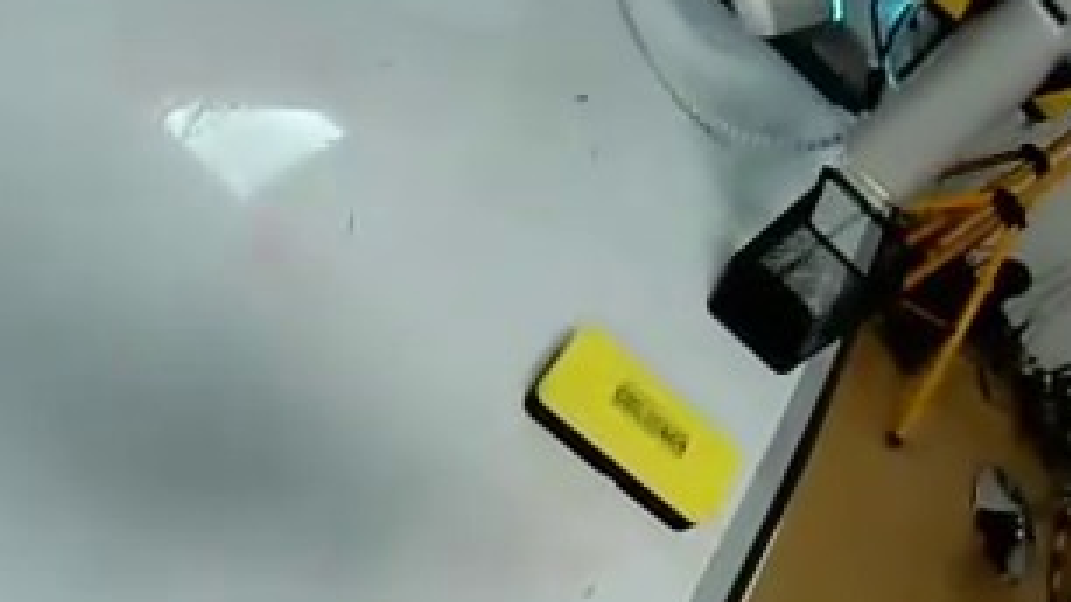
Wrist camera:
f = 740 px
length of the yellow rectangular whiteboard eraser @ (596,393): 0.11 meters
the yellow rectangular whiteboard eraser @ (596,393) depth estimate: 0.36 meters
